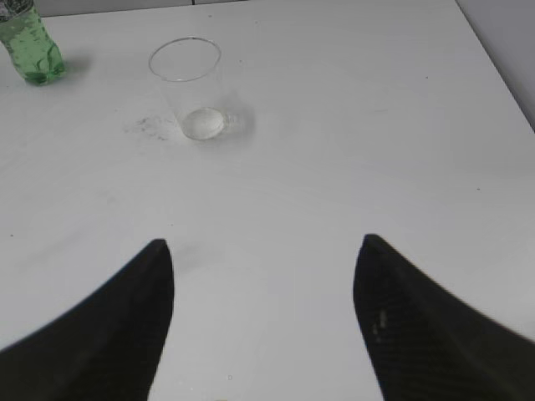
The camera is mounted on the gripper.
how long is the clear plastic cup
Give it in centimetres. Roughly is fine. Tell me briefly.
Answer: I make the clear plastic cup about 11cm.
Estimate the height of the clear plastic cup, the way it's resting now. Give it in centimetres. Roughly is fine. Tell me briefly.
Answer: Its top is 9cm up.
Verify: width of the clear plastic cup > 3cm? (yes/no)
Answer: Yes
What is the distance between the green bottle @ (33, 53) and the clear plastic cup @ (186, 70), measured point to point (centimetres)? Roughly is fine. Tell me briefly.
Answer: It's about 22cm.
